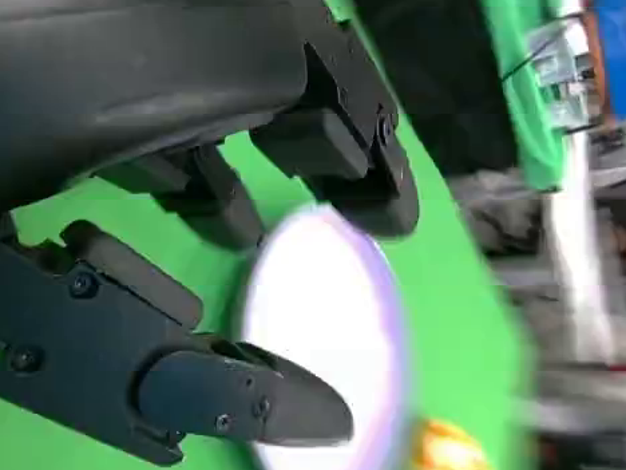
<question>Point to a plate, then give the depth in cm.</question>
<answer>(324, 364), 36.7 centimeters</answer>
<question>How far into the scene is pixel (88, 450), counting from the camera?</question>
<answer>Depth: 21.3 centimeters.</answer>
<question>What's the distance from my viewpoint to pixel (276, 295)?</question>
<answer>The camera is 33.0 centimeters from pixel (276, 295).</answer>
